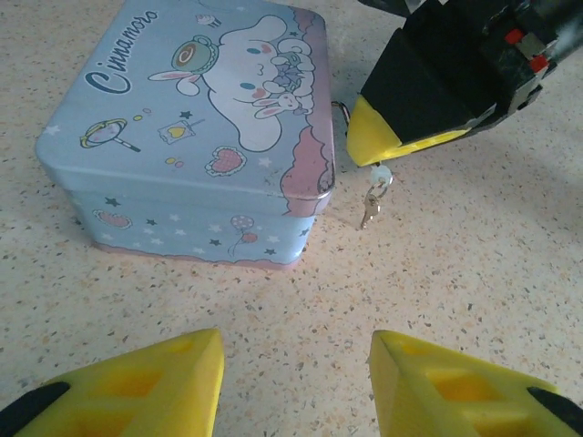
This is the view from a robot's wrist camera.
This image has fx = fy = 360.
lateral gap from the jaws to the small key at column 370, row 209 ... Right: 50 mm.
sideways and up-down fingertip shift to the tin at column 191, row 127 ... Left: 50 mm, then up: 35 mm.
the tin at column 191, row 127 forward separation from the jaw tips along the gripper's axis ... 100 mm.
end effector to the small key at column 370, row 209 axial ... 151 mm.
